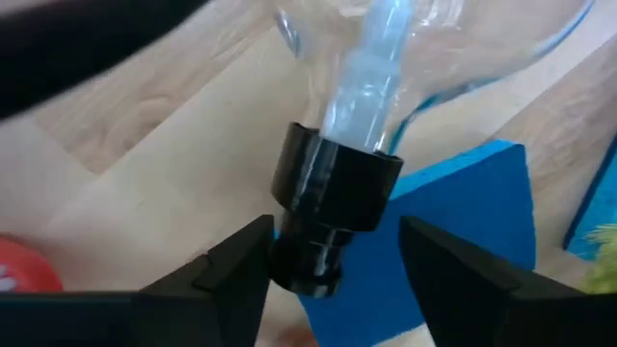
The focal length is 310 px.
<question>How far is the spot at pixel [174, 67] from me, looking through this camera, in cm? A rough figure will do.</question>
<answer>10 centimeters.</answer>
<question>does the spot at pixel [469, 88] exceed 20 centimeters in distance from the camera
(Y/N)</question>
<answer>N.</answer>
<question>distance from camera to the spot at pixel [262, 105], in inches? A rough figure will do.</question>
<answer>4 inches.</answer>
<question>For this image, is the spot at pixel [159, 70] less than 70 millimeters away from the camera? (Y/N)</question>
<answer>N.</answer>
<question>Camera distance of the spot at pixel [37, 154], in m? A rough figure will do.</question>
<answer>0.10 meters.</answer>
